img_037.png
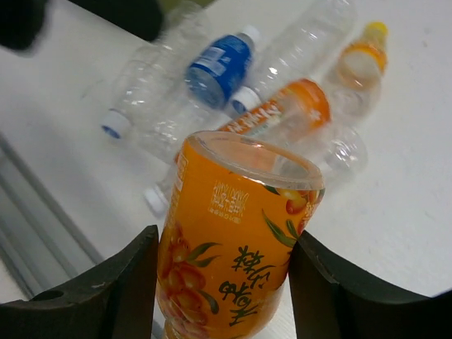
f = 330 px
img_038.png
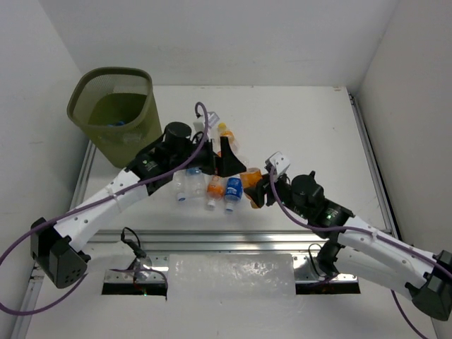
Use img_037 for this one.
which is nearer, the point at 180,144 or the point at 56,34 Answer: The point at 180,144.
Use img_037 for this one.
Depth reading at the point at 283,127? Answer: 0.346 m.
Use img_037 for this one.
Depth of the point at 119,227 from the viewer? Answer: 0.362 m.
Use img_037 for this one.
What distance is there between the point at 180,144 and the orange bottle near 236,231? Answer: 0.296 m.
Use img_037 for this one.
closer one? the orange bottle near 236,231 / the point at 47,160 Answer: The orange bottle near 236,231.
